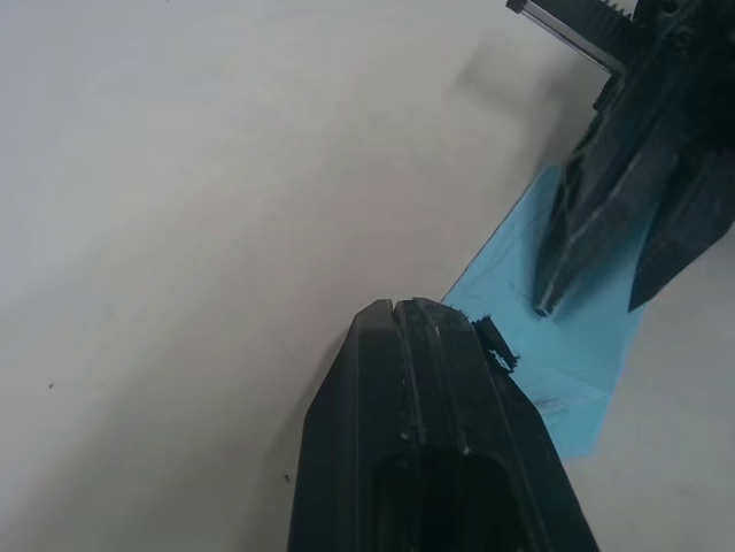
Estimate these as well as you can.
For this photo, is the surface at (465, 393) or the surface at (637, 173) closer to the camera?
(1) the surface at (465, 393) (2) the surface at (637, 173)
1
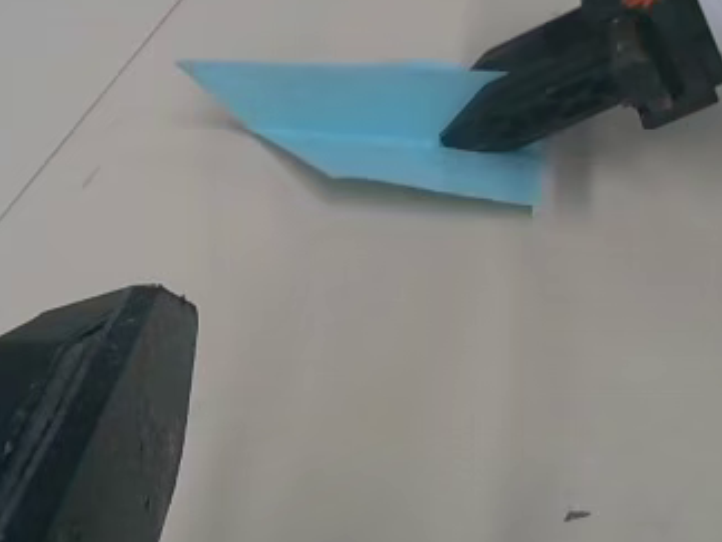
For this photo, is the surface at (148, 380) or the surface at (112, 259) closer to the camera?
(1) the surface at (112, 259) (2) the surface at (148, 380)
2
